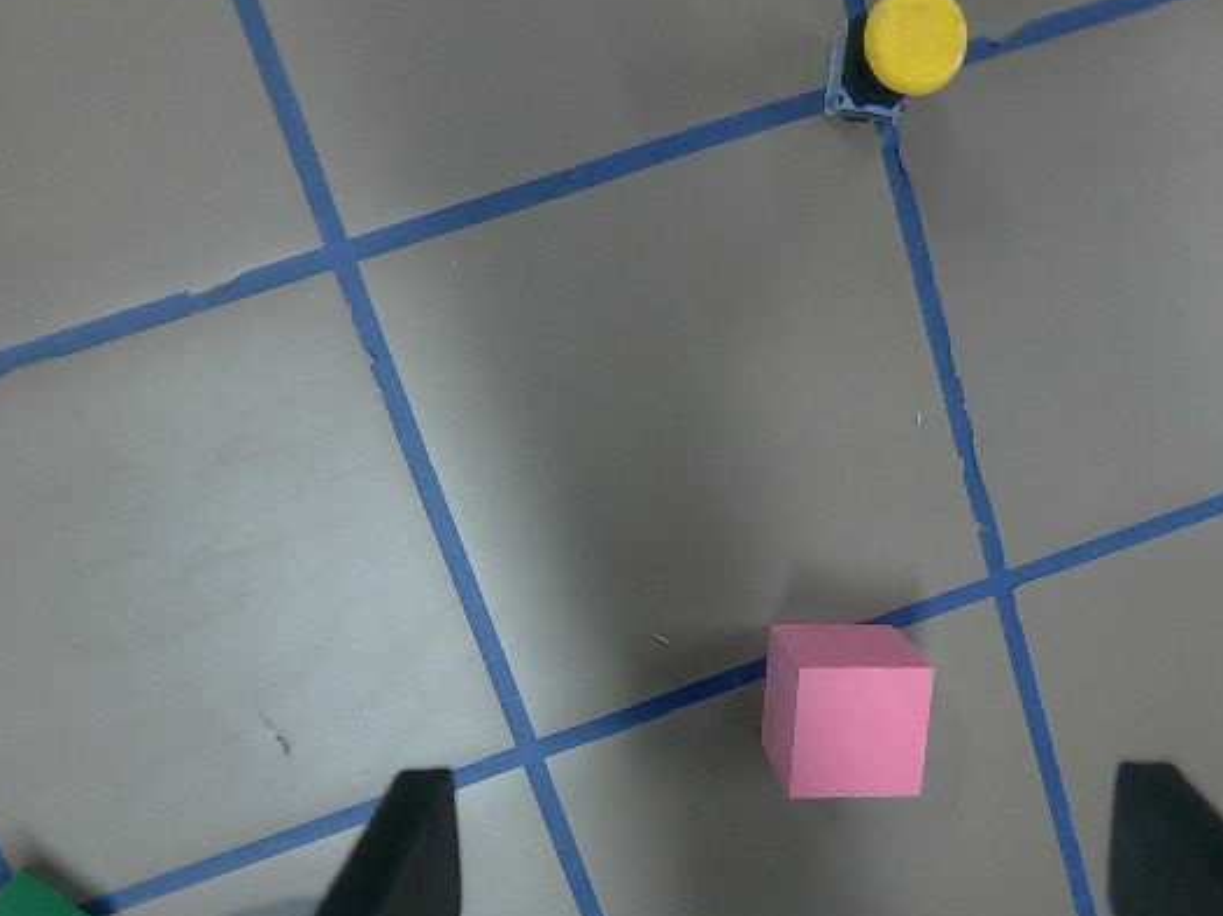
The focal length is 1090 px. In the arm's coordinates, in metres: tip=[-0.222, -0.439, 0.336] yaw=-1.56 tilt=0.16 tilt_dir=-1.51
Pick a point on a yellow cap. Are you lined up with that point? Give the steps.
Yellow cap: pixel (916, 26)
Going straight down, the gripper lands at: (628, 460)
Error right in the picture ≈ 0.104 m
Error up in the picture ≈ 0.165 m
Picture right, in the arm's axes = (cos(yaw), sin(yaw)) = (cos(-1.56), sin(-1.56)) = (0.011, -1.000)
Picture up, in the arm's axes = (-sin(yaw), cos(yaw)) = (1.000, 0.011)
Move = error right × picture right + error up × picture up = 0.104 × (0.011, -1.000) + 0.165 × (1.000, 0.011) = (0.166, -0.102) m
New position = tip + move = (-0.222, -0.439) + (0.166, -0.102) = (-0.056, -0.541) m
Length of the move = √(0.166² + (-0.102)²) = 0.195 m
Lined up (within 0.02 m)? 0.195 ≥ 0.02, so no
